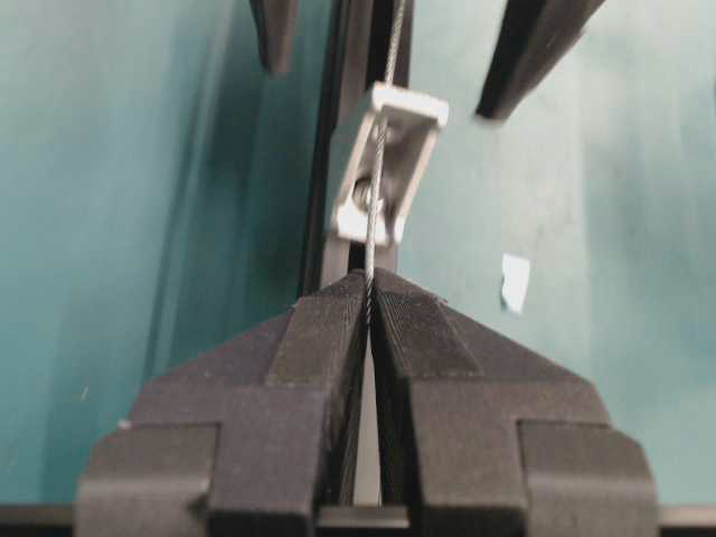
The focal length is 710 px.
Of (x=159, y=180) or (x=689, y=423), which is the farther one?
(x=159, y=180)

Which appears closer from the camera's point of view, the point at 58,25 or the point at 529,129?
the point at 58,25

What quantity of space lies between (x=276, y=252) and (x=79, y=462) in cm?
8.7

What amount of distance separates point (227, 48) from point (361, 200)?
0.078 m

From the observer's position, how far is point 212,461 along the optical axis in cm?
6.0

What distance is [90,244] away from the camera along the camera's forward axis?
190mm

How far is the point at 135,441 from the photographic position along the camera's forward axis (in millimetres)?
62

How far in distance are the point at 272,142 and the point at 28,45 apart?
74mm

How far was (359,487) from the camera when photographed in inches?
6.52

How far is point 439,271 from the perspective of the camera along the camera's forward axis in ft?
0.755

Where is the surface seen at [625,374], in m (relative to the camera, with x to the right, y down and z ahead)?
(0.038, 0.015, 0.098)

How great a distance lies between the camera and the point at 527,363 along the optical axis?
0.258 ft

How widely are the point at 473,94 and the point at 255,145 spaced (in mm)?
87

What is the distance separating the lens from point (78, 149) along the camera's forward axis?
19.6 cm

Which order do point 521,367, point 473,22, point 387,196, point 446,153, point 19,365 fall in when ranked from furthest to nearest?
point 473,22 > point 446,153 > point 387,196 > point 19,365 > point 521,367

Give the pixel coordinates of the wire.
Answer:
(378, 169)

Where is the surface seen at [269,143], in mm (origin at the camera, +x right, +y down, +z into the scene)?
(-24, -37, 219)

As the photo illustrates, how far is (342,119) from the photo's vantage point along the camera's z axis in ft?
0.616
